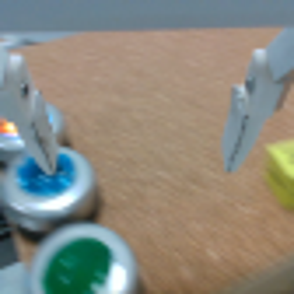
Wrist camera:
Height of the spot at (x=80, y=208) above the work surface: 25 mm.
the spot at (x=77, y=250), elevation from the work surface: 35 mm.
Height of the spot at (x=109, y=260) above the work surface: 34 mm.
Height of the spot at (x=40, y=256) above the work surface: 31 mm.
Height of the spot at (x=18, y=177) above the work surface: 37 mm.
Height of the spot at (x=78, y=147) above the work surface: 0 mm.
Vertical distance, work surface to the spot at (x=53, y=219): 27 mm.
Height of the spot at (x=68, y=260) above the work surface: 35 mm.
